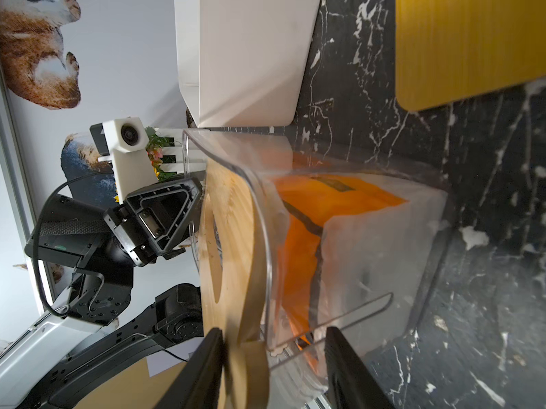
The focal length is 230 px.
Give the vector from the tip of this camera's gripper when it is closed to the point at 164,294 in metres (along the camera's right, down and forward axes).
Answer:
(-0.207, 0.108, 0.341)

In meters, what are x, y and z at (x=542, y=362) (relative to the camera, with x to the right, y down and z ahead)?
(0.112, 0.061, 0.093)

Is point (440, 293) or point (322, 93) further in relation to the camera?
point (322, 93)

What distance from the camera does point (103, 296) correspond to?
0.32 meters

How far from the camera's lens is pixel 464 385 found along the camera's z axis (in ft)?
0.39

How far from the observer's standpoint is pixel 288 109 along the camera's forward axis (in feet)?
0.74

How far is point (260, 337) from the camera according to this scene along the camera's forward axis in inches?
3.13

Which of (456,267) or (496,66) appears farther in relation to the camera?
(456,267)

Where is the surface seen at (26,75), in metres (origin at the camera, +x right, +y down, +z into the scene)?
(-0.540, -0.264, 0.508)

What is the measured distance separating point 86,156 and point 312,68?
625 mm

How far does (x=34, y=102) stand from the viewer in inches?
20.54

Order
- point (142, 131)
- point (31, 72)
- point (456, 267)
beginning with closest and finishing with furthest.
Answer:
point (456, 267) < point (142, 131) < point (31, 72)

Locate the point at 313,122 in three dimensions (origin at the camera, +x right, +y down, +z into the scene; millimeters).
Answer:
(37, -70, 211)

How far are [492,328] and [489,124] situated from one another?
0.09m

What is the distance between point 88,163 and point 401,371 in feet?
2.39

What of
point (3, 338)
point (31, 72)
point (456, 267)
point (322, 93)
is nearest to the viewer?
point (456, 267)

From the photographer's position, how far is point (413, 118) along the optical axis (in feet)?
0.43

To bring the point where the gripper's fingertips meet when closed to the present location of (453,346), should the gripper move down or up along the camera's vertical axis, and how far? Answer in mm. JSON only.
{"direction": "down", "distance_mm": 21}

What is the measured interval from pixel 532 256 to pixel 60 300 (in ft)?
1.59

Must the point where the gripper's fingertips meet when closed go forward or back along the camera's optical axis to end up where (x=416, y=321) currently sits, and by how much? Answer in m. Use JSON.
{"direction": "forward", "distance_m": 0.045}

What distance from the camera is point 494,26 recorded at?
0.10 meters

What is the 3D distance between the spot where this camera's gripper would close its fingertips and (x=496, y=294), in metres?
0.10

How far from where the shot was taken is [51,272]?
0.57 metres

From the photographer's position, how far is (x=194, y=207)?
0.23 m

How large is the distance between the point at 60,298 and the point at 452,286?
1.515 ft
